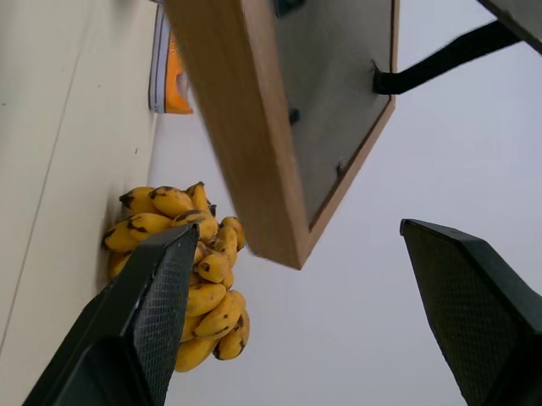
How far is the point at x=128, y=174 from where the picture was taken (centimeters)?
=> That's 49.4 centimeters.
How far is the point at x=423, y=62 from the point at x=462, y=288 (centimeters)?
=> Estimated: 12.0 centimeters.
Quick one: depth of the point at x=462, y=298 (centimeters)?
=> 7.3 centimeters or so.
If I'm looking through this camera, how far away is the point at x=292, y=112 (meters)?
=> It's about 0.108 meters away.
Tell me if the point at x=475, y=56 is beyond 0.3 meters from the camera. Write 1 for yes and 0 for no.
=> 0
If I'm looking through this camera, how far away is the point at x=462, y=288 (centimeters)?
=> About 7.3 centimeters from the camera.
